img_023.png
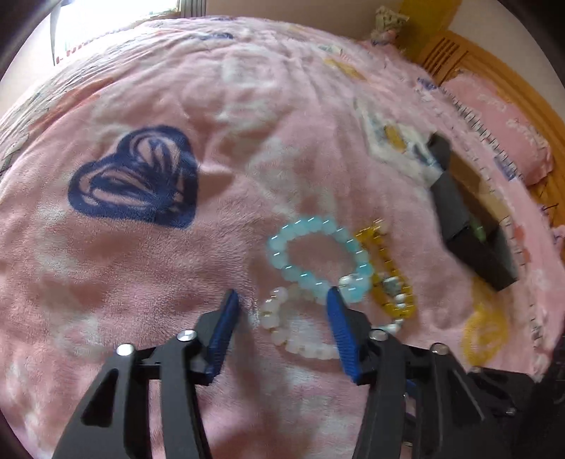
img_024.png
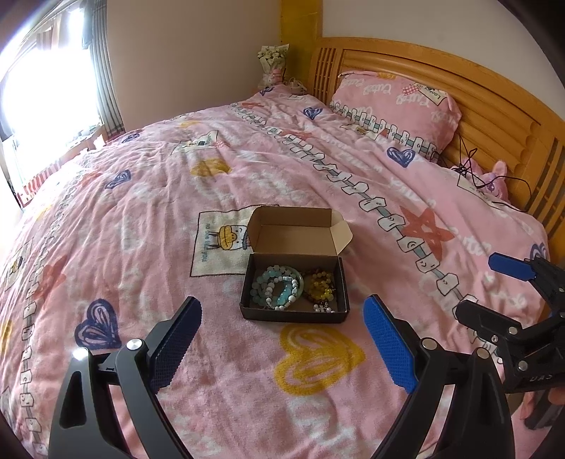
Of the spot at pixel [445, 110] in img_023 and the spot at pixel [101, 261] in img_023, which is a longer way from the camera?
spot at pixel [445, 110] in img_023
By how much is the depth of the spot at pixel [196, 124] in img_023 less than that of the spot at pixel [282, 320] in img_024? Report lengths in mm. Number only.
131
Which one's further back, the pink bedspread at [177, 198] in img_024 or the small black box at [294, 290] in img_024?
pink bedspread
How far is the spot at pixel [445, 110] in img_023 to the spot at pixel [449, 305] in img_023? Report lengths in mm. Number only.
800
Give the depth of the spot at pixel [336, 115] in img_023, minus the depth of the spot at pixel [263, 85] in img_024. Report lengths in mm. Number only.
-1176
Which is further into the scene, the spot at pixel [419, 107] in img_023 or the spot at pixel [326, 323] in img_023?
spot at pixel [419, 107] in img_023
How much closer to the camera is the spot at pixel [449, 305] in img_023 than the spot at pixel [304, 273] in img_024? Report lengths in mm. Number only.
211
